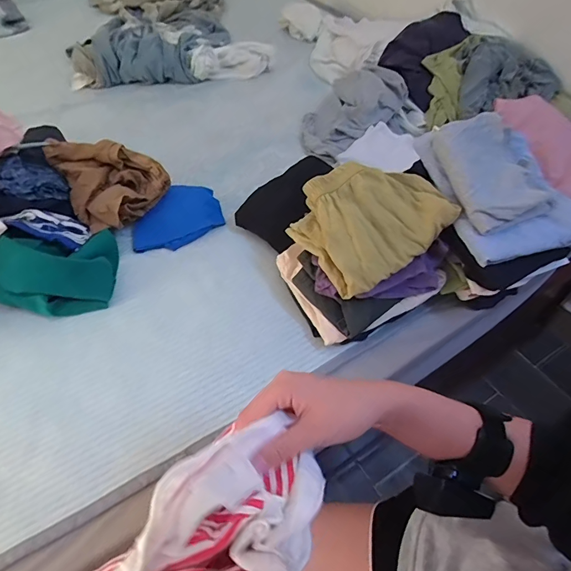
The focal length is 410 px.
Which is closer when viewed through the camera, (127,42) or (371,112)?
(371,112)

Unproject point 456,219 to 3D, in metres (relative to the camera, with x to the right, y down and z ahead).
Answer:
(0.242, -0.094, 0.572)

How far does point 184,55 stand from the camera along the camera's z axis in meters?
1.095

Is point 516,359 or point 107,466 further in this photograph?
point 516,359

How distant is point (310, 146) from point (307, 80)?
33.1cm

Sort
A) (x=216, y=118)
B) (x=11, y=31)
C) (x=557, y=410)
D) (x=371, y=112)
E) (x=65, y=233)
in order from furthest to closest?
(x=11, y=31) > (x=557, y=410) > (x=216, y=118) > (x=371, y=112) > (x=65, y=233)

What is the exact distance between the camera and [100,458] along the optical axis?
53.5cm

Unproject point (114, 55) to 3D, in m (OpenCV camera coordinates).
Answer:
(-0.458, -0.618, 1.095)

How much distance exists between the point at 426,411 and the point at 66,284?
21.96 inches

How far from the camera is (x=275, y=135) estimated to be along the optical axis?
38.18 inches

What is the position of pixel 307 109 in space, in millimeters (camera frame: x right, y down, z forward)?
(55, -438, 1012)

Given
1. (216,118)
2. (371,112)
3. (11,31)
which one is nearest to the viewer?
(371,112)

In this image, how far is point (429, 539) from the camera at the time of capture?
459 mm

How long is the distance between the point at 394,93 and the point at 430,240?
49.7cm

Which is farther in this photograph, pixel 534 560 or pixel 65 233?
pixel 65 233

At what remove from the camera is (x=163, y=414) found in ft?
1.878

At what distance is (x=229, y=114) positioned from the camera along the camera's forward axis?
0.997m

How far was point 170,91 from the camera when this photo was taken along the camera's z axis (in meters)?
1.111

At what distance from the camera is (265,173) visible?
872mm

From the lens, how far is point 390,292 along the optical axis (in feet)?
1.932

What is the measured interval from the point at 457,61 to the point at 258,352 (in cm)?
80.2

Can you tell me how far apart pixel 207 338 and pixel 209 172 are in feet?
1.356

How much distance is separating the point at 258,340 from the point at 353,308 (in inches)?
6.15
